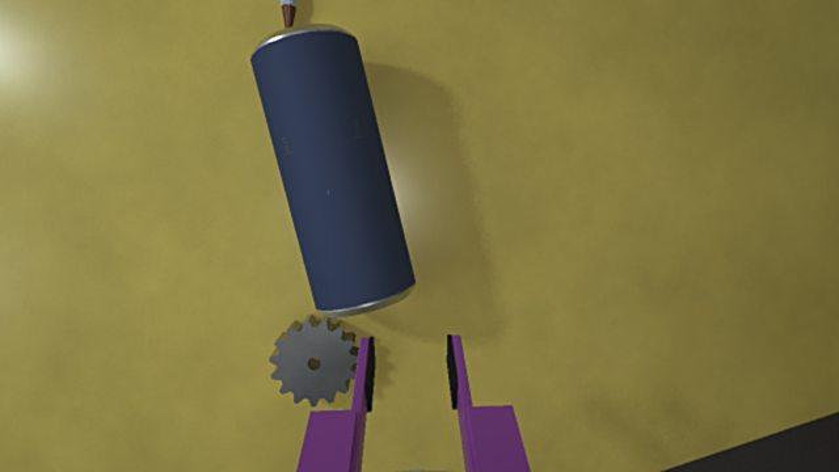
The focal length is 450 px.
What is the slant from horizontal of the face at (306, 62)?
3 deg.

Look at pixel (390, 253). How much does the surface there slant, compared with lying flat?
41 deg.

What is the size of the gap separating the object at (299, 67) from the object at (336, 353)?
0.8 centimeters.

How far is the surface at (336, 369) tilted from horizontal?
0 deg.

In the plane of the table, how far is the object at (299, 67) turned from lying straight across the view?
77 deg.

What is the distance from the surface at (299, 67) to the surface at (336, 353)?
14.6 centimeters.

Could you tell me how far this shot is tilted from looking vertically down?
7 deg.

